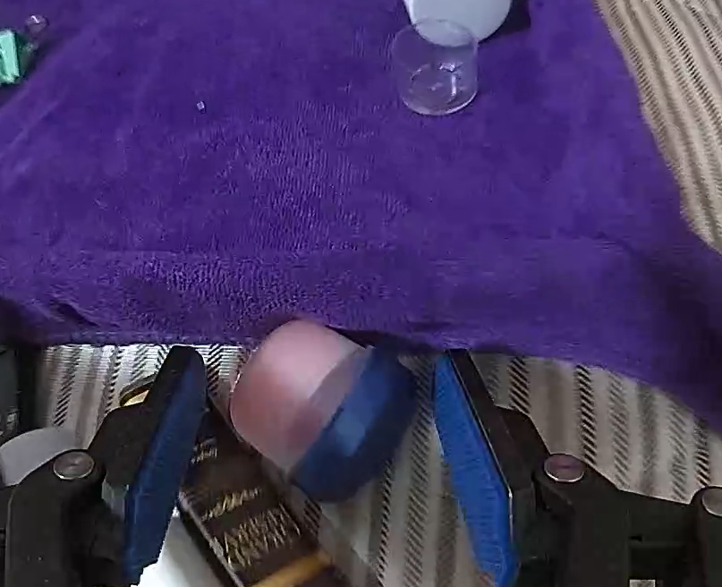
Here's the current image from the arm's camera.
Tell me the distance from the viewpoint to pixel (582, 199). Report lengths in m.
0.12

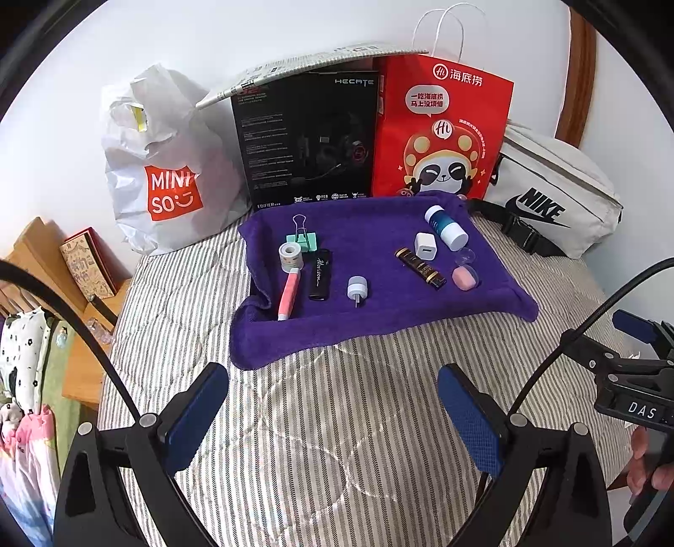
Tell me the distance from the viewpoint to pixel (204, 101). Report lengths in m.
0.21

